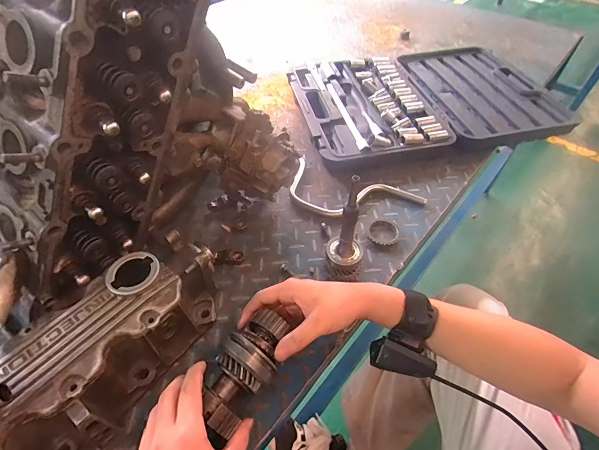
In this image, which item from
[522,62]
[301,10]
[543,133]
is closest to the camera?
[543,133]

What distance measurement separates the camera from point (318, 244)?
0.529 meters

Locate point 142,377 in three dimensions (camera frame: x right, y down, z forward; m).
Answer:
(-0.182, 0.176, 0.384)

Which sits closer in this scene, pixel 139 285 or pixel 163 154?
pixel 139 285

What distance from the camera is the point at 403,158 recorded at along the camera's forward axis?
2.151 feet

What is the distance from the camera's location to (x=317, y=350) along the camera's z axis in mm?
413

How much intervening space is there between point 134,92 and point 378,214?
40.8cm

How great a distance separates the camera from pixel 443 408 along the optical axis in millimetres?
494

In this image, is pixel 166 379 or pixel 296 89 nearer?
pixel 166 379

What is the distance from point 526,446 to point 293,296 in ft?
1.225

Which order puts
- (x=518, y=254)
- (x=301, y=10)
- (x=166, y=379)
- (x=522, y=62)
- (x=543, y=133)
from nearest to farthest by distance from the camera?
(x=166, y=379) < (x=543, y=133) < (x=522, y=62) < (x=301, y=10) < (x=518, y=254)

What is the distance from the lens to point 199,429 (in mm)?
281

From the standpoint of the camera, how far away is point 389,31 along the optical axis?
110.8 cm

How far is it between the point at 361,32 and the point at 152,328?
112.6 cm

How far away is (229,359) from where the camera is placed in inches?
13.52

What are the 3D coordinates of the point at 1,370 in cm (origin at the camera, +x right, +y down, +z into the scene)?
(-27.7, 13.4, 30.9)

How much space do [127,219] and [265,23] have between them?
1.056 m

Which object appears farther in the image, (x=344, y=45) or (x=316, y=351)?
(x=344, y=45)

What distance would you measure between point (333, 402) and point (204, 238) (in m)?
0.662

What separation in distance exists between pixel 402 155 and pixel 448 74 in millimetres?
378

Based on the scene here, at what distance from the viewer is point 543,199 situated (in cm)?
158.3

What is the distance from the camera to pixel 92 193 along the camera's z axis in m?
0.352

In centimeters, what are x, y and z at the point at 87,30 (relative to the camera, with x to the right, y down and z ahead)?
(-16.5, -15.1, 25.9)
